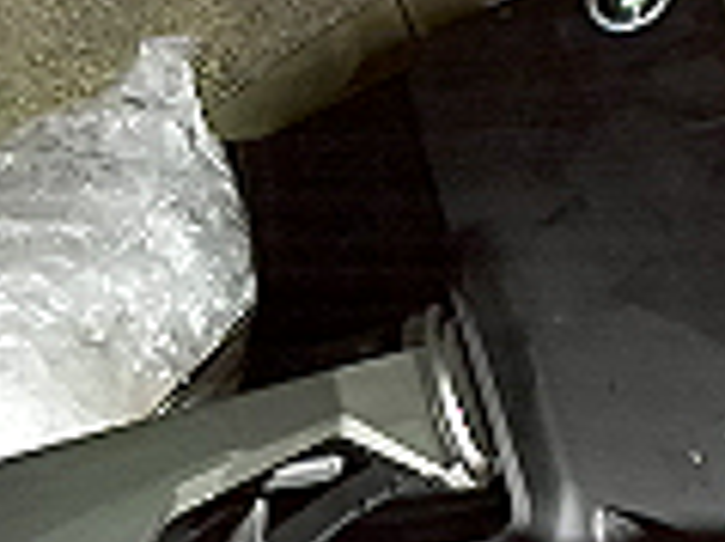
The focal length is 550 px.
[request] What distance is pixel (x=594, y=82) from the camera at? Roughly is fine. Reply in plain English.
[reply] Pixel (x=594, y=82) is at a depth of 41cm.
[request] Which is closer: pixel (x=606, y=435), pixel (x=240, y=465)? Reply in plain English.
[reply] In the depth comparison of pixel (x=606, y=435) and pixel (x=240, y=465), the closer one is pixel (x=240, y=465).
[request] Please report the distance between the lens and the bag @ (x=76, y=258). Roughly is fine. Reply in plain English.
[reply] The bag @ (x=76, y=258) has a depth from the camera of 30cm.
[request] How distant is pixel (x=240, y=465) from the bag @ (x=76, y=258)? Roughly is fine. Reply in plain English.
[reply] Going straight from the bag @ (x=76, y=258) to pixel (x=240, y=465) covers 16cm.
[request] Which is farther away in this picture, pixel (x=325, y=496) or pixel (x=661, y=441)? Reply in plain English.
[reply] Between pixel (x=325, y=496) and pixel (x=661, y=441), the object deeper in the scene is pixel (x=661, y=441).
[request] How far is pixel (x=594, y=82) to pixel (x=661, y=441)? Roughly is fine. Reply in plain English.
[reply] distance from pixel (x=594, y=82) to pixel (x=661, y=441) is roughly 26cm
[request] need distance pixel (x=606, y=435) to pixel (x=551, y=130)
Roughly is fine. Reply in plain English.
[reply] The vector from pixel (x=606, y=435) to pixel (x=551, y=130) has a length of 22cm.
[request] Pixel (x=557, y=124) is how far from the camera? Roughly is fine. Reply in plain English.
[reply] The z-distance from the camera to pixel (x=557, y=124) is 41cm.
